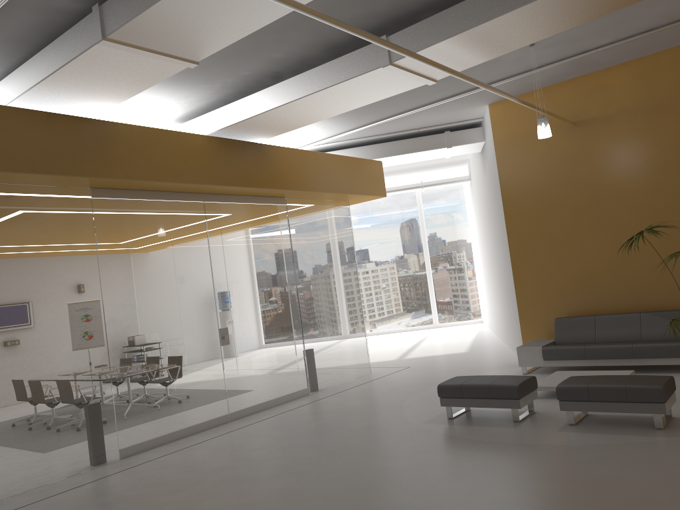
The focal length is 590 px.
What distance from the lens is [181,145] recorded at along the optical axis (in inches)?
303

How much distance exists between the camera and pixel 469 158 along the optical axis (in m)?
15.0

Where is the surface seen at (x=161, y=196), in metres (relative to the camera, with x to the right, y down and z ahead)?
(-2.41, -0.78, 7.94)

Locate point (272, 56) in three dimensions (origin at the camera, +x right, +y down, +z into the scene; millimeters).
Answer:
(-796, -2347, 6950)

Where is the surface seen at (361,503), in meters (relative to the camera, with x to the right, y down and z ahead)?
(0.17, 1.95, 4.63)

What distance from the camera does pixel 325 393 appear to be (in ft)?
31.5

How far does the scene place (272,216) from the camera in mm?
9566

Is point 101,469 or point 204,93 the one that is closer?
point 101,469

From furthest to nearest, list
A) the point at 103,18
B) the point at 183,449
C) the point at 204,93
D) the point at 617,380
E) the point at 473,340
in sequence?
the point at 473,340 > the point at 204,93 > the point at 183,449 > the point at 617,380 > the point at 103,18

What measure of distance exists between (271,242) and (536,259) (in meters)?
4.40

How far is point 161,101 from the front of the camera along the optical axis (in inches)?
315

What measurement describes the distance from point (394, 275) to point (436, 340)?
12.7 ft

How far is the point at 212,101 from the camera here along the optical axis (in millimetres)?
8280

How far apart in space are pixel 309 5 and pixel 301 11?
1.63 meters

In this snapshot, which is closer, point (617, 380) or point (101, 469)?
point (617, 380)

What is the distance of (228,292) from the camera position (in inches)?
341

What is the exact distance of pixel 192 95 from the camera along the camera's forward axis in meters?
7.94

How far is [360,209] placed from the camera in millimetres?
18699

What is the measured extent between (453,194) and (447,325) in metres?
4.07

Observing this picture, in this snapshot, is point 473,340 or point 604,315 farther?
point 473,340

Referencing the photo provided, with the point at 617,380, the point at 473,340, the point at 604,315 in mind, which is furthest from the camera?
the point at 473,340

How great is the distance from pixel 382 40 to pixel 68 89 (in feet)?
11.1

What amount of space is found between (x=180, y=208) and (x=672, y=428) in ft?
20.9
